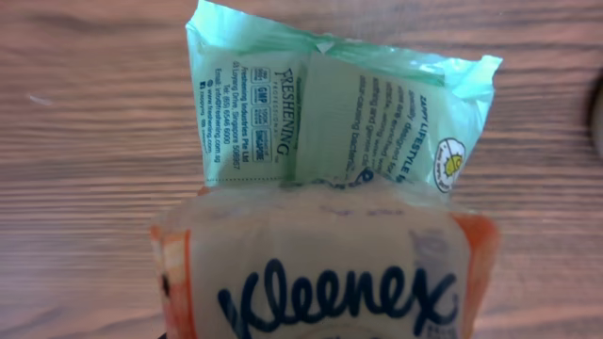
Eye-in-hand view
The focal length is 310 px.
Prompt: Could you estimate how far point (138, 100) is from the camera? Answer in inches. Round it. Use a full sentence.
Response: The estimated depth of point (138, 100) from the camera is 6 inches.

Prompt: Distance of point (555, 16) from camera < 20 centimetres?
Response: Yes

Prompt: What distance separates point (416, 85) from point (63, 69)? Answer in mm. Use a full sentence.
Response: In the real scene, point (416, 85) and point (63, 69) are separated by 156 millimetres, point to point.

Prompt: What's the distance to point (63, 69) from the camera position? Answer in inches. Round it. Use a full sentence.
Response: Point (63, 69) sits 5 inches from the camera.

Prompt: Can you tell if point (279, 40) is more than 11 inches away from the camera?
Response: No

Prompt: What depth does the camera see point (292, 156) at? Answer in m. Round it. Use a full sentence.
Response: In this image, the depth of point (292, 156) is roughly 0.11 metres.

